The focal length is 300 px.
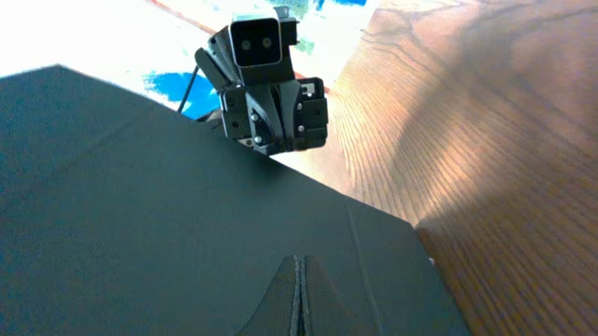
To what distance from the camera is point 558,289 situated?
0.168 meters

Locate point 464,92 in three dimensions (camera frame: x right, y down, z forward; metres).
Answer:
(0.175, -0.077, 0.313)

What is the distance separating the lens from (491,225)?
0.730 ft

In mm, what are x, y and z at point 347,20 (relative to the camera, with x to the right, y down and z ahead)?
(169, -488, 1002)

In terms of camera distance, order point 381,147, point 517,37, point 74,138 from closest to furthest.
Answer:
point 74,138 → point 517,37 → point 381,147

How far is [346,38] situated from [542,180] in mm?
940

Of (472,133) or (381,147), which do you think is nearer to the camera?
(472,133)

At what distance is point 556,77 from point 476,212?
115mm

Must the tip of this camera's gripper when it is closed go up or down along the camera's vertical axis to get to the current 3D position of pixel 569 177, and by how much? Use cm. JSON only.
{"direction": "up", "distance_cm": 2.8}

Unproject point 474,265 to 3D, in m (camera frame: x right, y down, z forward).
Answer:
(0.132, 0.073, 0.222)

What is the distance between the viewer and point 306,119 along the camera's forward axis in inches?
11.80

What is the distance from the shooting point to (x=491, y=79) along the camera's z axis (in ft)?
0.927

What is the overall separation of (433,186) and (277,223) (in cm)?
18.5

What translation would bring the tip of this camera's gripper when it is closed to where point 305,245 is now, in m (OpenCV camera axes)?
(0.006, 0.015, 0.094)

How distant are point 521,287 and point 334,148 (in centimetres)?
47.9

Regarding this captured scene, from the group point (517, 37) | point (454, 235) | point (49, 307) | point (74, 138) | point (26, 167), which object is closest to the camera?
point (49, 307)

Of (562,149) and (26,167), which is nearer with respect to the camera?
(26,167)

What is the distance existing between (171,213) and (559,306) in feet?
0.696

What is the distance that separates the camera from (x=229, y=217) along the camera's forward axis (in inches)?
6.69

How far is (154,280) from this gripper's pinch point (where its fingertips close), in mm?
59

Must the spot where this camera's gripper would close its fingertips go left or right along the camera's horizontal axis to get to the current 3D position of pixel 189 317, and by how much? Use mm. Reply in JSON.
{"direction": "left", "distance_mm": 40}

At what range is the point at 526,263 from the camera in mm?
189

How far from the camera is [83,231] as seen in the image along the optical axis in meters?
0.115

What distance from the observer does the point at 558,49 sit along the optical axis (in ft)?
0.754

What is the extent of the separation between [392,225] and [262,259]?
0.163 meters

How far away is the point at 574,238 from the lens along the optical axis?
0.171 m

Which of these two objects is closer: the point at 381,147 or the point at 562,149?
the point at 562,149
